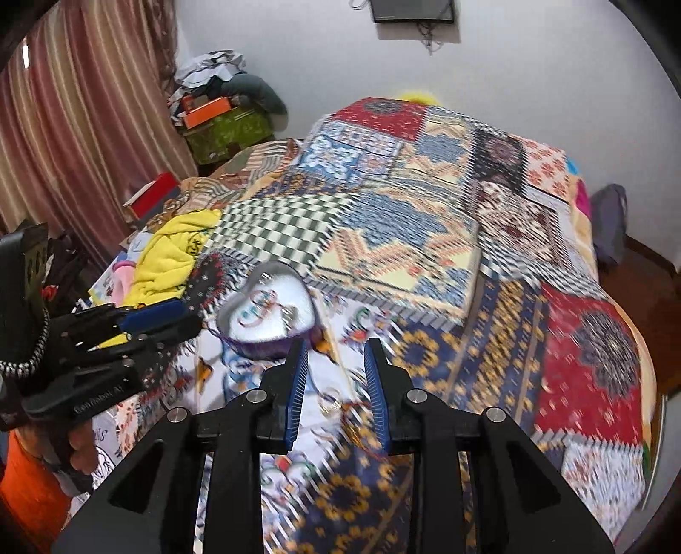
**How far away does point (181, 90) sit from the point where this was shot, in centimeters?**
124.7

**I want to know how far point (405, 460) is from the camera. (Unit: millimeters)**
171

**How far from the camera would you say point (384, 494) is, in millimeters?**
154

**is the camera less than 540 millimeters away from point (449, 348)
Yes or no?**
yes

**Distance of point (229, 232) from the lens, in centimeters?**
41.3

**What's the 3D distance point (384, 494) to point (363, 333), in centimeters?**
15.2

